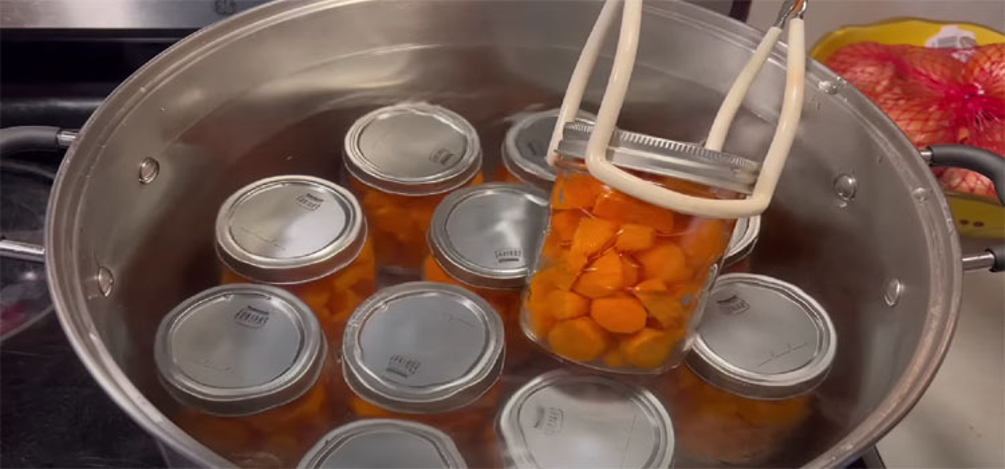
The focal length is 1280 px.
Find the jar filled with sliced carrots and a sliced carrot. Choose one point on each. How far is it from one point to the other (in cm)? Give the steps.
Jar filled with sliced carrots: at (629, 253), depth ≈ 60.1 cm
Sliced carrot: at (633, 211), depth ≈ 58.8 cm
Offset in the image plane ≈ 2.0 cm
Depth offset = 60.1 − 58.8 = 1.3 cm
Distance = √(offset in the image plane² + depth offset²) = √(2.0² + 1.3²) = 2.4 cm
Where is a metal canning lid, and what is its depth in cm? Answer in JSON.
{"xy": [665, 158], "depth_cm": 56.8}
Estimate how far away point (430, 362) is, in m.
0.628
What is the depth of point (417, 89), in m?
0.797
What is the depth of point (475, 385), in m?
0.622
